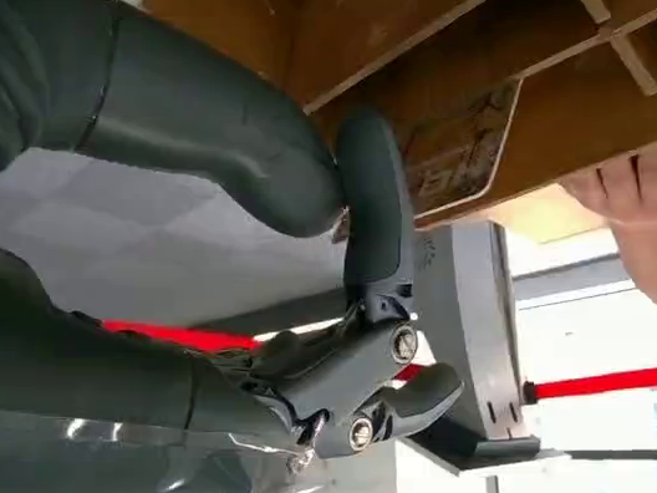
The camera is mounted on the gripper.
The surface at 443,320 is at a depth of 133.0 centimeters.
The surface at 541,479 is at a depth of 363.3 centimeters.
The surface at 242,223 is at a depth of 261.9 centimeters.
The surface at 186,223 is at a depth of 260.8 centimeters.
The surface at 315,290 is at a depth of 381.2 centimeters.
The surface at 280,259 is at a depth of 315.8 centimeters.
